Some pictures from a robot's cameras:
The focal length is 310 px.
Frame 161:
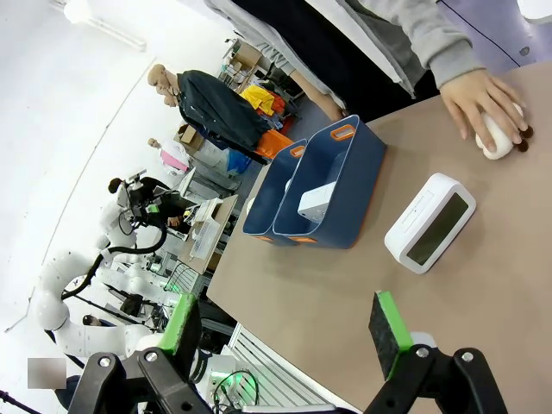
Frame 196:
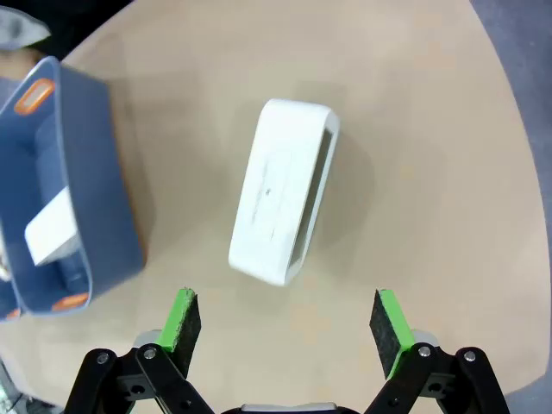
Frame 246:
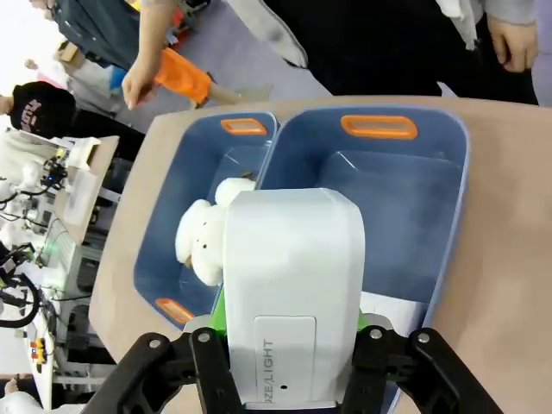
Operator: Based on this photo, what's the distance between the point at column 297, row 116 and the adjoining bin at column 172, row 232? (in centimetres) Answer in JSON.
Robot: {"estimate_cm": 27.6}
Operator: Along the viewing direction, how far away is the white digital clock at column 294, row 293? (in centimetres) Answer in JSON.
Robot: {"estimate_cm": 9.2}
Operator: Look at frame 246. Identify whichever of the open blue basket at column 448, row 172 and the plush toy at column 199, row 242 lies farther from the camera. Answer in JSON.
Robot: {"estimate": "plush toy"}
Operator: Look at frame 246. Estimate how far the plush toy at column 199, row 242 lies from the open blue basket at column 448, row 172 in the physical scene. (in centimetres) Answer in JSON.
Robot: {"estimate_cm": 28.1}
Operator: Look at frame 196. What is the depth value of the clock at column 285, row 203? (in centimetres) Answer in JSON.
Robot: {"estimate_cm": 21.8}
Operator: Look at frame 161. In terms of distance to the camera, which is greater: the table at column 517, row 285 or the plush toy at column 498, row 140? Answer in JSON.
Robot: {"estimate": "plush toy"}
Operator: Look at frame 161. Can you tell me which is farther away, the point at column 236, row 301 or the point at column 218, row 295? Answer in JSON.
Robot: {"estimate": "point at column 218, row 295"}
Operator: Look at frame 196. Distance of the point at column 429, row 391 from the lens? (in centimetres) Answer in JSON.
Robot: {"estimate_cm": 8.5}
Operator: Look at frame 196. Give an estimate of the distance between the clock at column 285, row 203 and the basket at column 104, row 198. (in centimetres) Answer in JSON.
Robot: {"estimate_cm": 21.0}
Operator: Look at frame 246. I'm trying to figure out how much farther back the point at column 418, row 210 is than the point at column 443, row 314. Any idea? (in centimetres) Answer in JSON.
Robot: {"estimate_cm": 4.1}
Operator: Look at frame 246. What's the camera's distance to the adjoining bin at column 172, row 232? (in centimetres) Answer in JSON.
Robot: {"estimate_cm": 48.0}
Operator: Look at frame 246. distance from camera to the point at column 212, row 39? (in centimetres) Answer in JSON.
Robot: {"estimate_cm": 287.6}
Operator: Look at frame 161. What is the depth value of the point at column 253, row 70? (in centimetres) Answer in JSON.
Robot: {"estimate_cm": 412.3}
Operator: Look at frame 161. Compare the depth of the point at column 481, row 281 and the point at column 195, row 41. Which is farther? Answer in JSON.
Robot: {"estimate": "point at column 195, row 41"}
